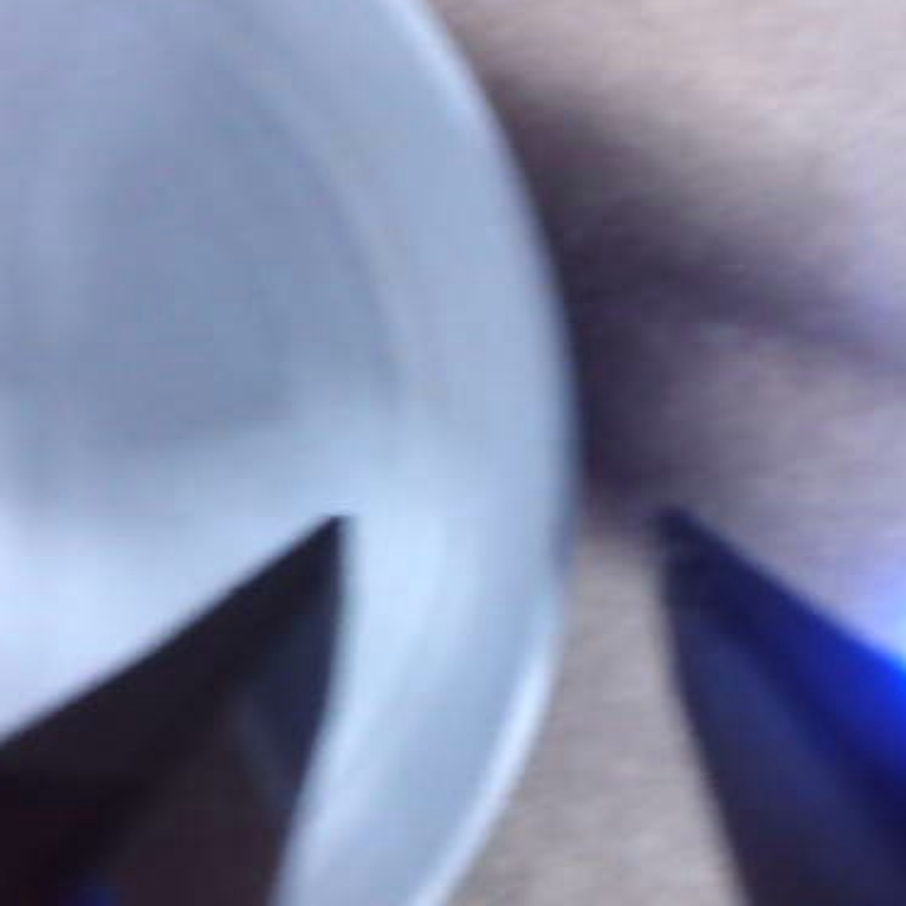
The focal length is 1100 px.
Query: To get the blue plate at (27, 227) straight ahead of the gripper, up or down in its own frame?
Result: up
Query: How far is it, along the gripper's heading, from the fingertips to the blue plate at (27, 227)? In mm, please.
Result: around 55 millimeters
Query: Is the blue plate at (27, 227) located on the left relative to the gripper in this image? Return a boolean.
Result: true
